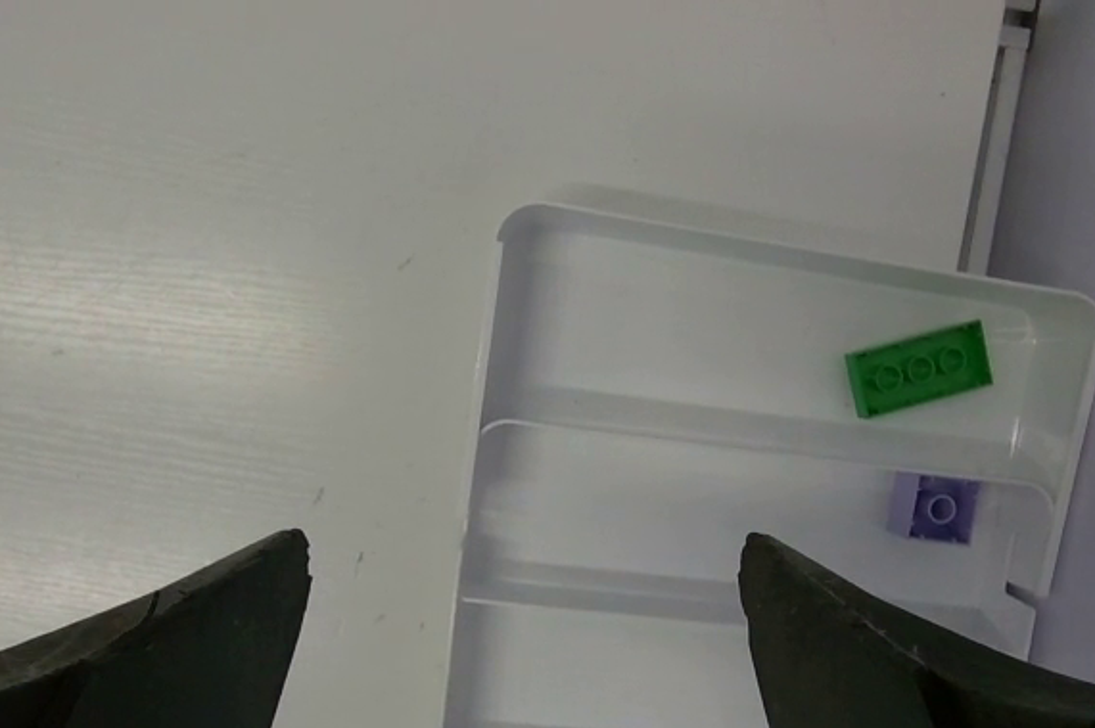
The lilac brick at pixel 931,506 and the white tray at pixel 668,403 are 5 inches apart.
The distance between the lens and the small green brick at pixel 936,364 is 14 inches.
